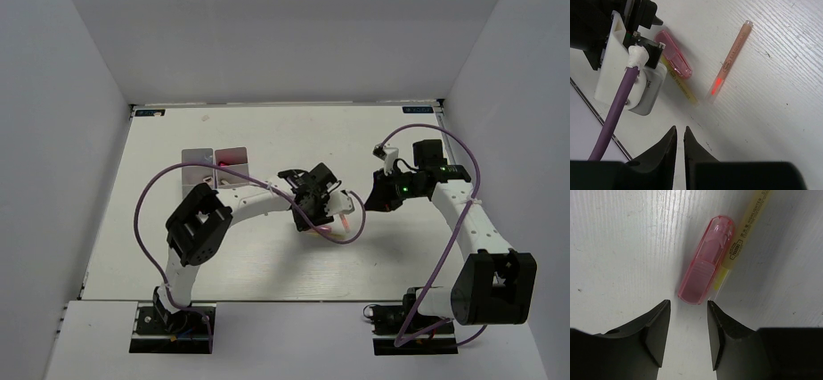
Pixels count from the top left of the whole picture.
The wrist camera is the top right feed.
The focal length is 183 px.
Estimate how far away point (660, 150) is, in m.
0.095
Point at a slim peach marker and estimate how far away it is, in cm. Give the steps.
Pixel: (731, 58)
Opposite edges: (709, 101), (750, 21)
Size in pixels = √((750 − 709)² + (101 − 21)²) = 90 px
Real size ≈ 12.0 cm
Distance = focal length × real size / size in pixels = 183 × 12.0 / 90 = 24.4 cm
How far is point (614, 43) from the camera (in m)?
0.120
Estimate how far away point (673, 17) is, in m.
0.282
